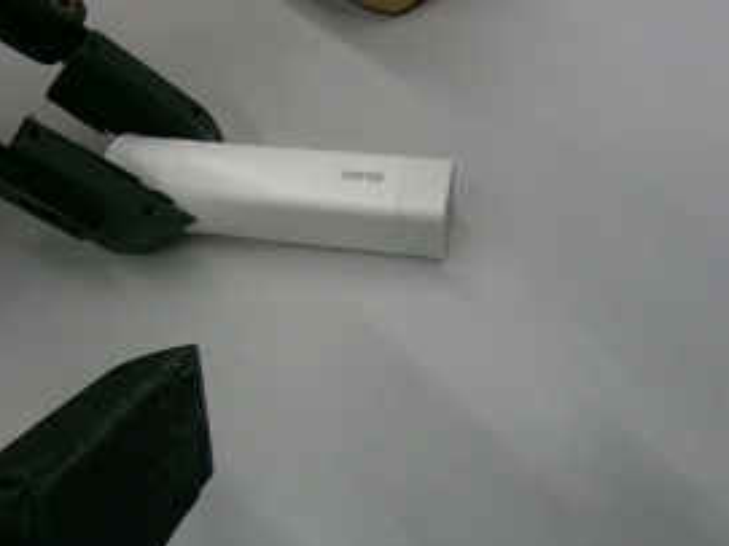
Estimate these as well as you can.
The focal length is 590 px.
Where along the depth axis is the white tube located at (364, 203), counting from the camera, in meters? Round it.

~0.14 meters.

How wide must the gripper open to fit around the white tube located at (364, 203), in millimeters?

~23 millimeters.

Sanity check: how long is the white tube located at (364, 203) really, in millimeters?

~75 millimeters.

